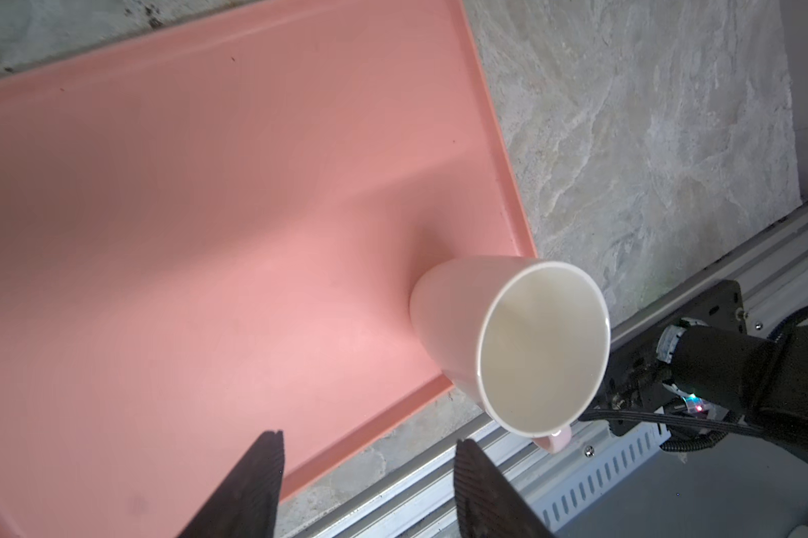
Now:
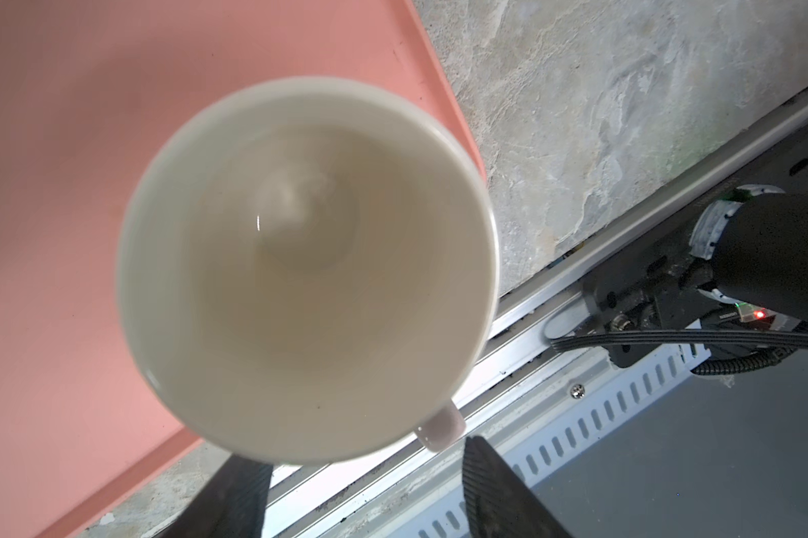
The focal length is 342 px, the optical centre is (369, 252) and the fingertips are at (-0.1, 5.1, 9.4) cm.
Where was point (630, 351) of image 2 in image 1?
[622, 424]
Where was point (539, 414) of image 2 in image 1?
[563, 467]
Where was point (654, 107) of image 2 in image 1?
[633, 262]
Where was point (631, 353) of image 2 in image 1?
[623, 426]
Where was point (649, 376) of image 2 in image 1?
[633, 447]
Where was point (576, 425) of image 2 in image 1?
[586, 481]
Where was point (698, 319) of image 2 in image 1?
[662, 407]
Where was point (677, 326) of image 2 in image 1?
[651, 410]
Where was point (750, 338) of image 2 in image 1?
[695, 423]
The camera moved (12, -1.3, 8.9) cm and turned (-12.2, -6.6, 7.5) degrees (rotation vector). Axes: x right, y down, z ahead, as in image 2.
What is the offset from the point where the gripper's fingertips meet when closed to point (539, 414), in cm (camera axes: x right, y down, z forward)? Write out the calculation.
Match in image 1: (563, 467)
Lens distortion: small
Without the rotation = (563, 467) rotated by (12.2, 6.6, -7.5) degrees = (618, 360)
Shift in x = 618 − 539 = 79 px
Pixels from centre = 618 − 369 = 249 px
Depth = (focal length × move right − pixels from centre × move ahead) / shift = (342 × 12 − 249 × 8.9) / 79 = (4104 − 2216.1) / 79 = 1887.9 / 79 = 23.9 cm
Right of the camera ≈ 11.9 cm
Down from the camera ≈ 10.5 cm
From the fingertips = (right, down, depth) − fingertips = (11.9, 10.5, 23.9) − (-0.1, 5.1, 9.4) = (12.0, 5.4, 14.5) cm
Between the fingers? no
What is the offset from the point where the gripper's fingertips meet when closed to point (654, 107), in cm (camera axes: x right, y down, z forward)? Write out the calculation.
Match in image 1: (633, 262)
Lens distortion: small
Without the rotation = (633, 262) rotated by (12.2, 6.6, -7.5) degrees = (706, 143)
Shift in x = 706 − 654 = 52 px
Pixels from centre = 706 − 369 = 337 px
Depth = (focal length × move right − pixels from centre × move ahead) / shift = (342 × 12 − 337 × 8.9) / 52 = (4104 − 2999.3) / 52 = 1104.7 / 52 = 21.2 cm
Right of the camera ≈ 17.7 cm
Down from the camera ≈ -8.4 cm
From the fingertips = (right, down, depth) − fingertips = (17.7, -8.4, 21.2) − (-0.1, 5.1, 9.4) = (17.8, -13.5, 11.8) cm
Between the fingers? no
